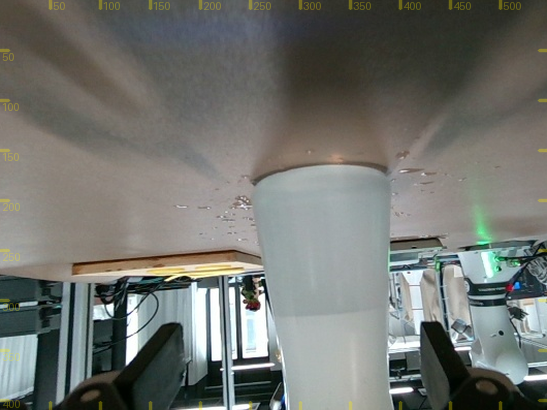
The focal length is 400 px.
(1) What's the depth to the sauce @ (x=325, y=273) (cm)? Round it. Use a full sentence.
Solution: Along the camera's viewing axis, the sauce @ (x=325, y=273) is 17 centimeters out.
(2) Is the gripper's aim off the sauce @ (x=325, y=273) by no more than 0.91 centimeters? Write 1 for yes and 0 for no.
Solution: 0
